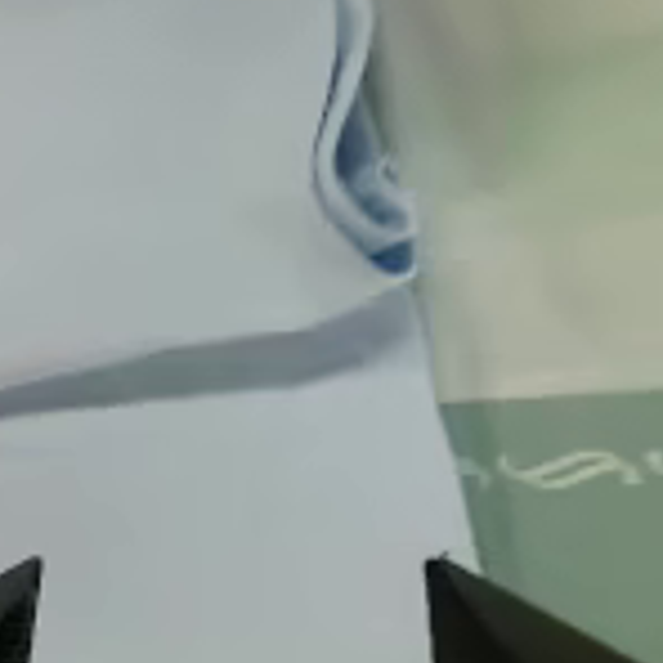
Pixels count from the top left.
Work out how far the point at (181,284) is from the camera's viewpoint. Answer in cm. 30.4 cm
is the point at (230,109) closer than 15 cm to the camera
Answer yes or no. No
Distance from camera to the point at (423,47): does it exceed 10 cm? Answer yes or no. Yes
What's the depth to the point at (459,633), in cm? 17.6 cm
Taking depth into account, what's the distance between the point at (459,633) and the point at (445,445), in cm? 10.6 cm
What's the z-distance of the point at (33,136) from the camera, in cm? 31.2 cm
